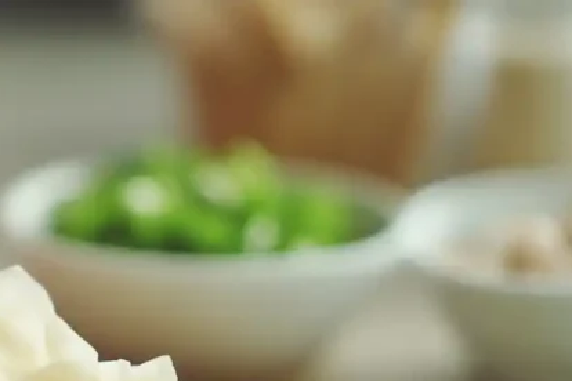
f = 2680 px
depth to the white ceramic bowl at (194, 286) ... 67 cm
